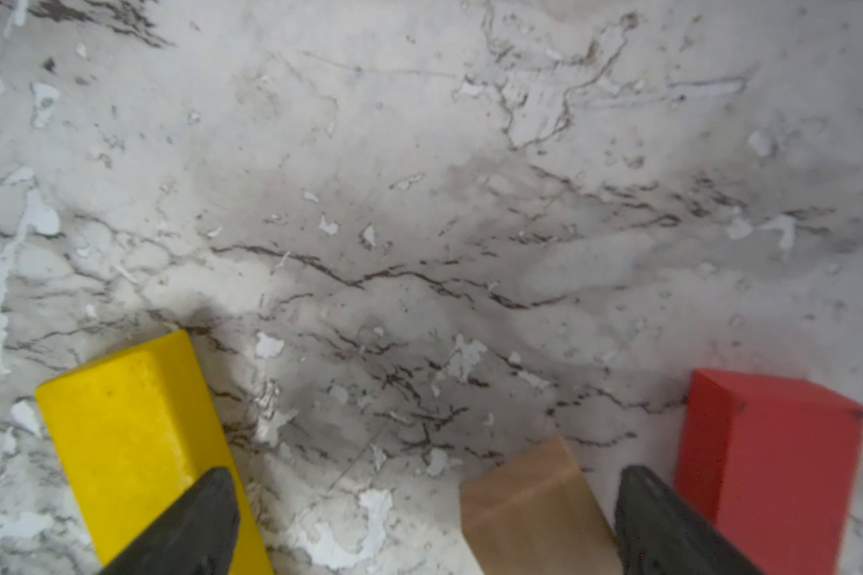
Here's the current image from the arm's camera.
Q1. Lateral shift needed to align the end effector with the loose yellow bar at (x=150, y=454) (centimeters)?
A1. 5.7 centimeters left

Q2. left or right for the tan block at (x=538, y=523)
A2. right

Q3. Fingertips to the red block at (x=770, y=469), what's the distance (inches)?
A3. 3.0 inches

